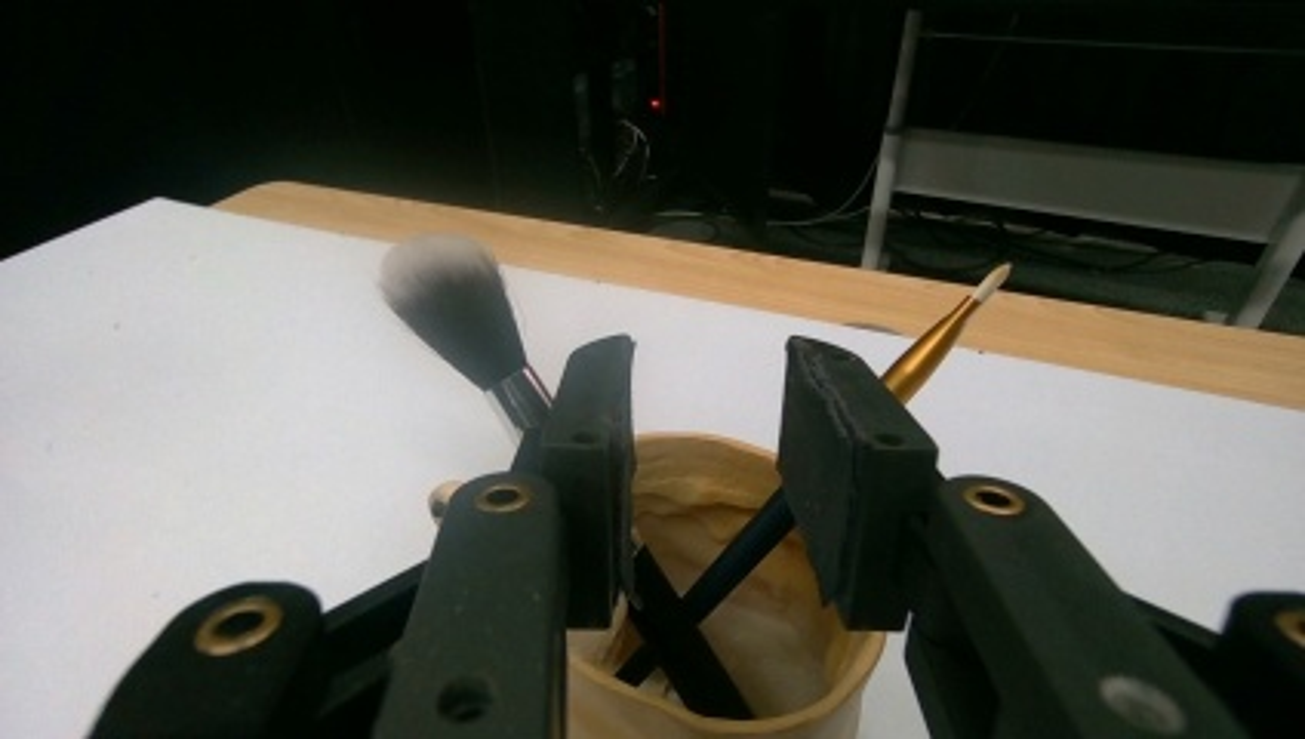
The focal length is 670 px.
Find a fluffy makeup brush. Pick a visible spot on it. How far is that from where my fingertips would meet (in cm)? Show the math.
Where the fingertips would meet: pixel (703, 408), depth ≈ 11.2 cm
Fluffy makeup brush: pixel (441, 278), depth ≈ 13.2 cm
Ahead = object depth − fingertip depth = 13.2 − 11.2 = 2.0 cm
Right of the fingertips ≈ -5.0 cm
Down from the fingertips ≈ -2.4 cm
Straight-line distance = √(ahead² + right² + down²) = √(2.0² + (-5.0)² + (-2.4)²) = 5.9 cm
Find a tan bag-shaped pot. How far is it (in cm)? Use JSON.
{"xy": [798, 663], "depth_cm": 18.1}
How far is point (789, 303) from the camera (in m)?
0.38
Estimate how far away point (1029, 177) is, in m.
1.40
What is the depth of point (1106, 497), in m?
0.24
